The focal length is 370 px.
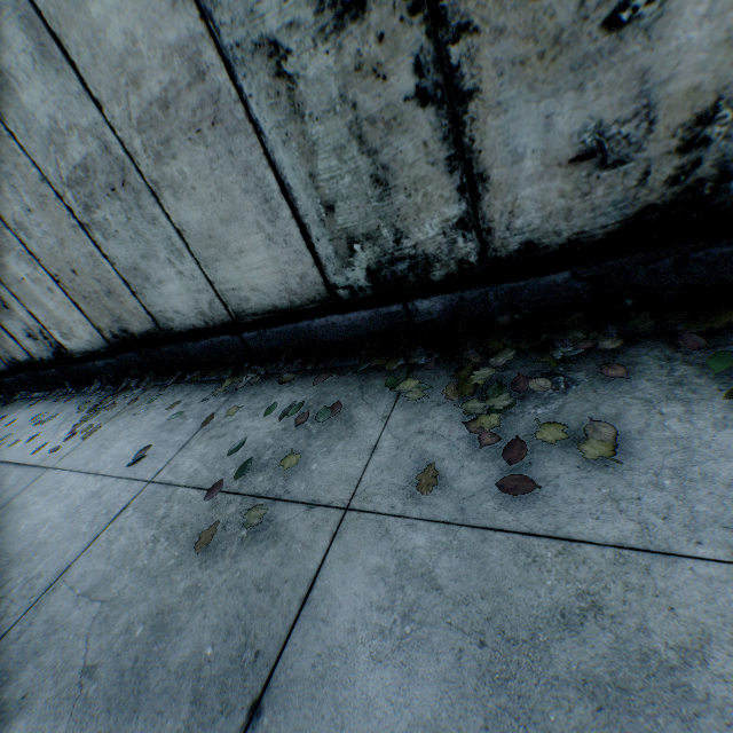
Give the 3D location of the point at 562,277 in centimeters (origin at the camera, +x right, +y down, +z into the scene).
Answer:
(120, -54, 223)

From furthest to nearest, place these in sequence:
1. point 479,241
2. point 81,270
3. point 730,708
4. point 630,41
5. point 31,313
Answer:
point 31,313, point 81,270, point 479,241, point 630,41, point 730,708

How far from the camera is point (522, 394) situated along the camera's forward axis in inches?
82.9

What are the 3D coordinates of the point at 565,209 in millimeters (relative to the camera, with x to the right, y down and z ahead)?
(1110, -880, 2047)

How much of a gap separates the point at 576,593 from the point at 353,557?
0.89 m

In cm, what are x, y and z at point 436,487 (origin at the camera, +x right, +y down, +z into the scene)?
(35, 60, 181)

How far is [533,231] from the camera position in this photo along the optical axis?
7.14 feet

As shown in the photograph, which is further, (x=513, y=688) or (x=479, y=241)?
(x=479, y=241)

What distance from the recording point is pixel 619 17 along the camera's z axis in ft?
5.11

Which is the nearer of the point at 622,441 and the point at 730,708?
the point at 730,708

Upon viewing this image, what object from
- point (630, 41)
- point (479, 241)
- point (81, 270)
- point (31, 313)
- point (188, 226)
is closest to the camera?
point (630, 41)

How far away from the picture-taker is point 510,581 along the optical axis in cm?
135

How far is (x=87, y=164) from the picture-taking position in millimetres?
3123

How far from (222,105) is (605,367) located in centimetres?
285

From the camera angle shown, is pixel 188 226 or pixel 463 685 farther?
pixel 188 226

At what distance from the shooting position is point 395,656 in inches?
51.0

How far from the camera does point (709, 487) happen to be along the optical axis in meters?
1.36

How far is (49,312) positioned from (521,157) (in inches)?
233

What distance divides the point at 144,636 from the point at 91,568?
854 millimetres

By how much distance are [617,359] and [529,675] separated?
5.35ft

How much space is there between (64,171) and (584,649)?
4.77 meters

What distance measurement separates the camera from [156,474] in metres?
2.90

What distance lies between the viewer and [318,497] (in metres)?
2.05
